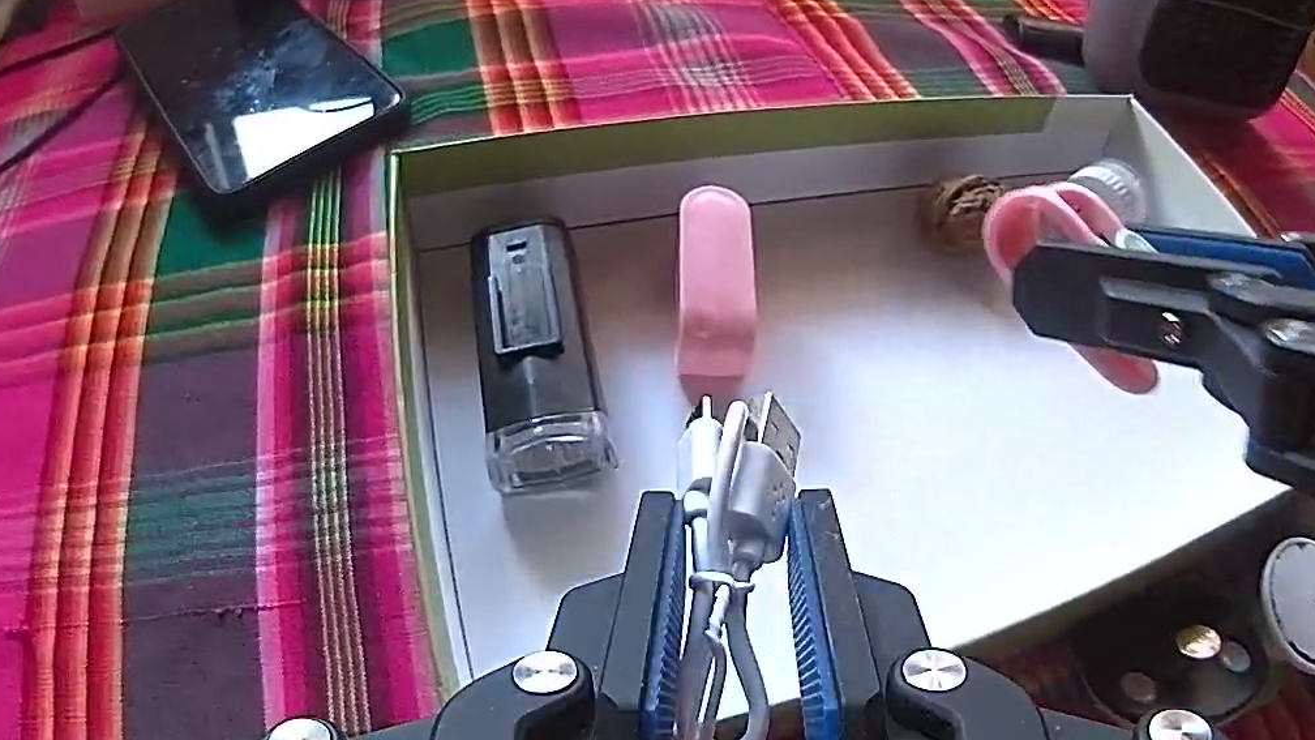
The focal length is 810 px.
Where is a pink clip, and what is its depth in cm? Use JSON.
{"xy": [718, 287], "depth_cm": 18.3}
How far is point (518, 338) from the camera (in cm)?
16.6
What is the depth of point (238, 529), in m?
0.15
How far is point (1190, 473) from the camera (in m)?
0.19
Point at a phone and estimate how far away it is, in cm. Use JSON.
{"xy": [265, 98], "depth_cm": 23.3}
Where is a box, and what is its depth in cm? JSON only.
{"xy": [735, 137], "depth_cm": 21.4}
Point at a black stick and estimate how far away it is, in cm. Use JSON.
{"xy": [535, 359], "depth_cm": 16.5}
